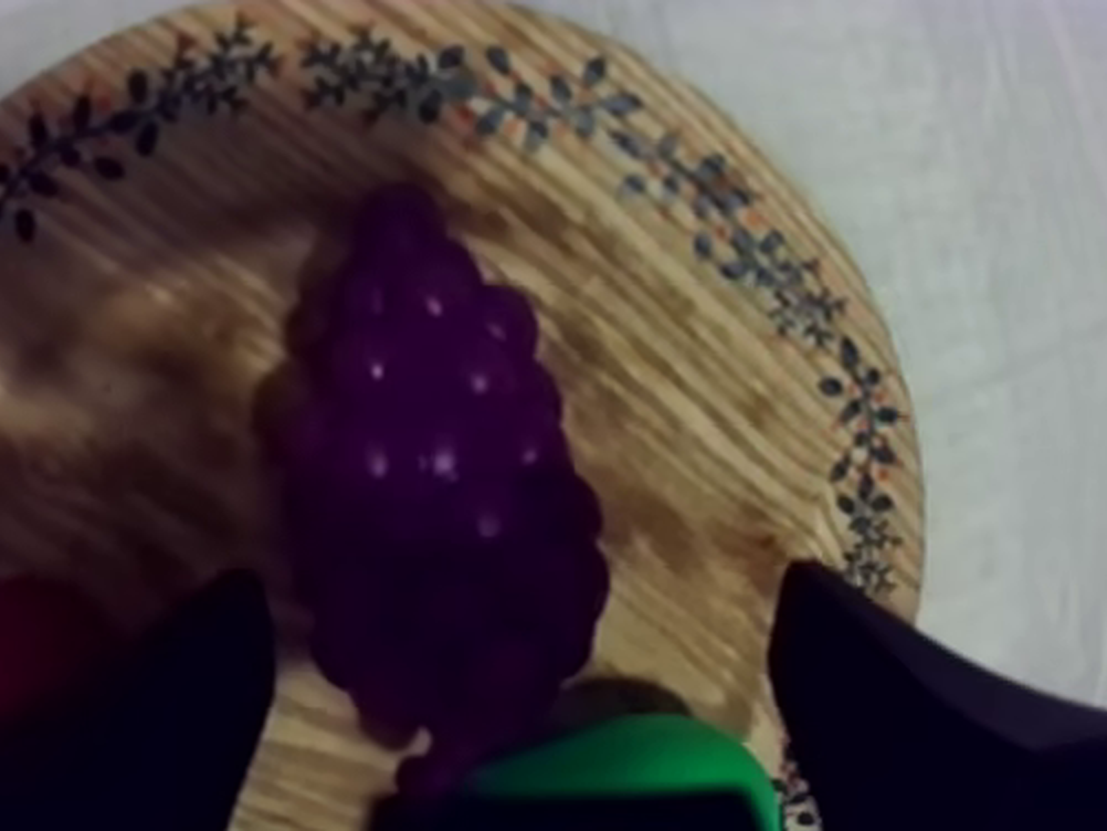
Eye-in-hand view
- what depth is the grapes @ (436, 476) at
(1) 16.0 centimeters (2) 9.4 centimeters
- (1)
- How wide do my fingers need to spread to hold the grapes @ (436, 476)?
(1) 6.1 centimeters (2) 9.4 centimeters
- (1)
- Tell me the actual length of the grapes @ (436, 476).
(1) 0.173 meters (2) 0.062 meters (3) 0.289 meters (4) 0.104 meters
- (4)
